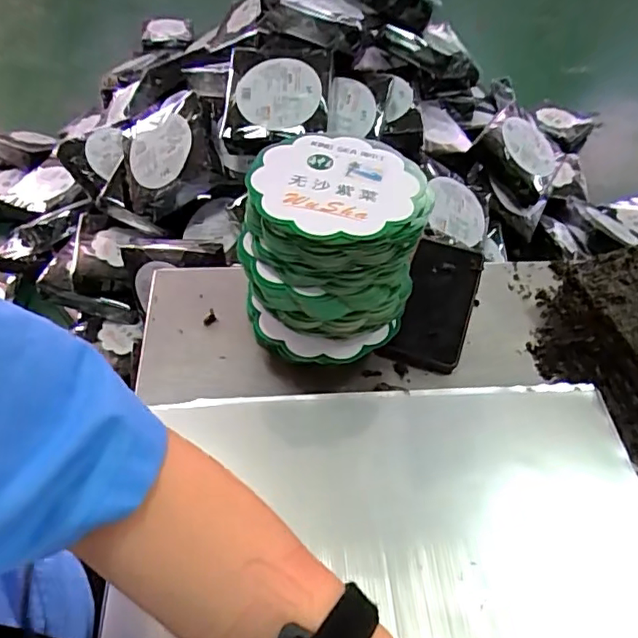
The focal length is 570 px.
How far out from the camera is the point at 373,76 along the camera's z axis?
109.6 cm

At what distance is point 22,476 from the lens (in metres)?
0.226

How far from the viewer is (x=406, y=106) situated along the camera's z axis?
3.516 feet

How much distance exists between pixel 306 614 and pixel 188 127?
0.936 m

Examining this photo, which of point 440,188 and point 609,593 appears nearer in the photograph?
point 609,593

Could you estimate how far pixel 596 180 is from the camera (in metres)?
1.672

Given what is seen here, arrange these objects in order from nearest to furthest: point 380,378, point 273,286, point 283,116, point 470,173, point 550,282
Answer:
point 273,286
point 380,378
point 550,282
point 283,116
point 470,173

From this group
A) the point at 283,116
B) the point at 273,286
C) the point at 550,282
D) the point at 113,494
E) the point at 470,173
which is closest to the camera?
the point at 113,494

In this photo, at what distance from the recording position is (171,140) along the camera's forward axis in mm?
1020

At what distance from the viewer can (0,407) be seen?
0.221 meters

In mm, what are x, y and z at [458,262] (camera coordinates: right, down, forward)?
(150, -61, 608)

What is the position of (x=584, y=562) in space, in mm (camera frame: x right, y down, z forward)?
(226, 208, 483)

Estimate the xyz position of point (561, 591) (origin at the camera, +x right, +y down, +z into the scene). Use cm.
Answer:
(20.7, 23.2, 48.3)

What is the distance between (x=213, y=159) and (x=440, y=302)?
0.615 m

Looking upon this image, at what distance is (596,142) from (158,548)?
6.097ft

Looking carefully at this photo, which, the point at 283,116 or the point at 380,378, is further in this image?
the point at 283,116

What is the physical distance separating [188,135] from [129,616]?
83.0cm

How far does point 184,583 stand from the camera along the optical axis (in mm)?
260

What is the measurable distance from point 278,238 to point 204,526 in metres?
0.233

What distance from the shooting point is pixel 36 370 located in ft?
0.785

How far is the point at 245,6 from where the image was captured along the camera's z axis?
1187mm

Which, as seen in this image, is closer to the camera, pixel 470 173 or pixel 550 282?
pixel 550 282

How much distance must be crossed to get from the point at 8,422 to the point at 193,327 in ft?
1.118
